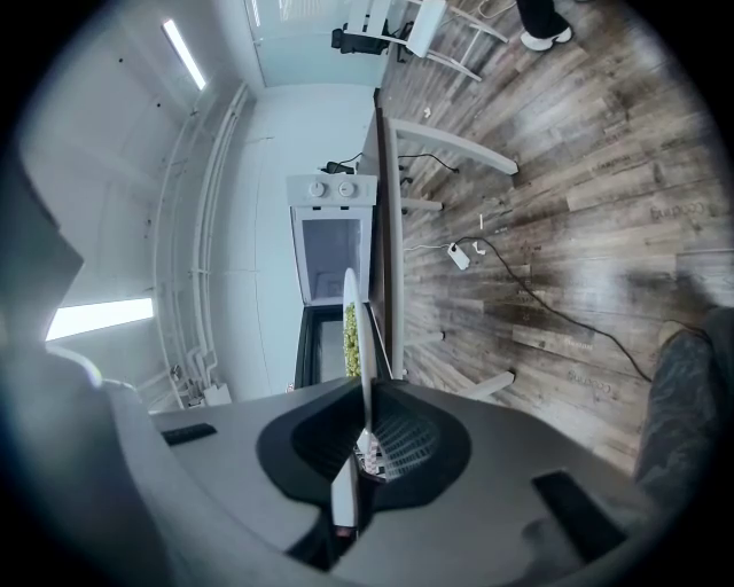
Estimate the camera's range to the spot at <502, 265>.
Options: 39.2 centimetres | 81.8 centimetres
81.8 centimetres
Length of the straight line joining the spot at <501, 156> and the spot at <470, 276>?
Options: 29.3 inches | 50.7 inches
29.3 inches
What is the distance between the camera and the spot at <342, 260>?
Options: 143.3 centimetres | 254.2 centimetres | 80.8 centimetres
80.8 centimetres
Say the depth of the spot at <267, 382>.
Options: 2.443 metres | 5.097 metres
2.443 metres
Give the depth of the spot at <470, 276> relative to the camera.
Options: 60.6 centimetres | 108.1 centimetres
108.1 centimetres
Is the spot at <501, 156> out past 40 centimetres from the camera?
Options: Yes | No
Yes
